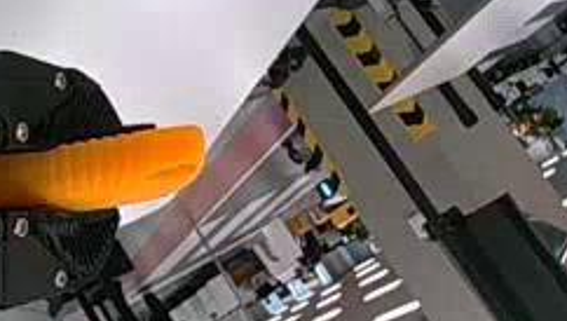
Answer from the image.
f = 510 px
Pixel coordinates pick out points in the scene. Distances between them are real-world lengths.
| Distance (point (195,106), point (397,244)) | 2.4 metres |
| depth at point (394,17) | 1.5 metres |
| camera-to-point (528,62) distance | 9.4 metres |
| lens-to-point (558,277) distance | 1.6 metres |
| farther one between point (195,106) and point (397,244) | point (397,244) |
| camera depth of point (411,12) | 3.0 metres |
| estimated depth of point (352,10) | 2.7 metres |
